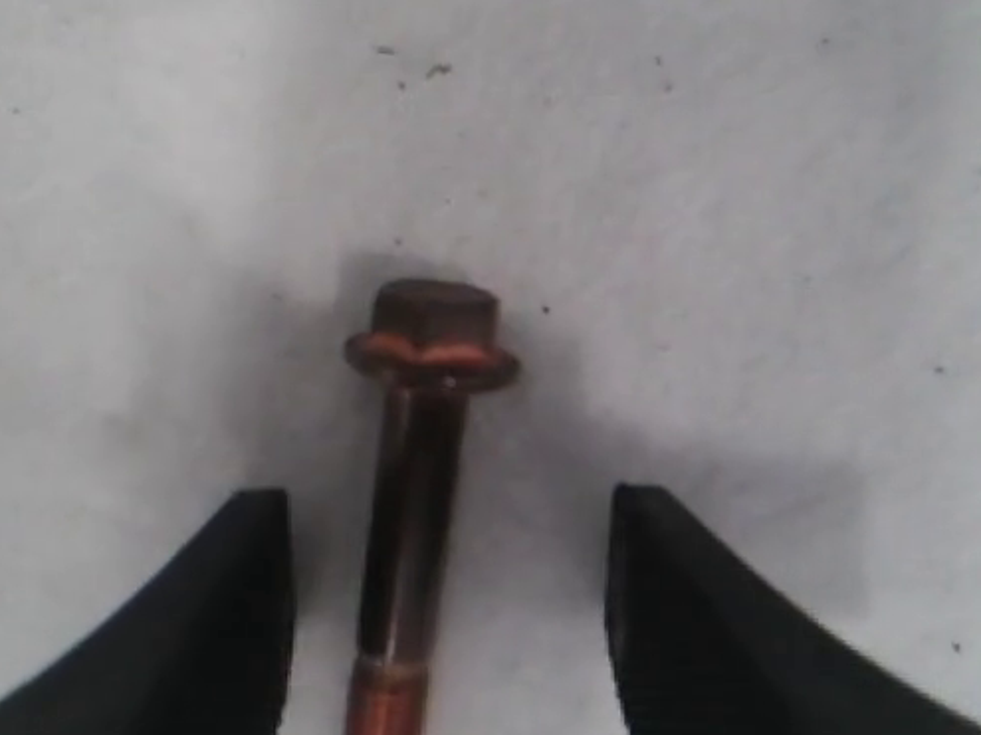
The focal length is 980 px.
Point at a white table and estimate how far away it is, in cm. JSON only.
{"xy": [62, 121], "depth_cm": 11.8}
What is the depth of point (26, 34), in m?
0.116
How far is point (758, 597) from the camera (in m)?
0.089
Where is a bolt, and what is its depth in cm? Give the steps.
Location: (411, 518)
Endpoints: (423, 731), (433, 280)
Size in the image = sqrt((433 - 423)**2 + (731 - 280)**2) = 451 px
Physical size ~ 5.7 cm
Depth = focal length * physical size / size in the image = 980 * 5.7 / 451 = 12.4 cm
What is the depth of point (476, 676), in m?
0.129
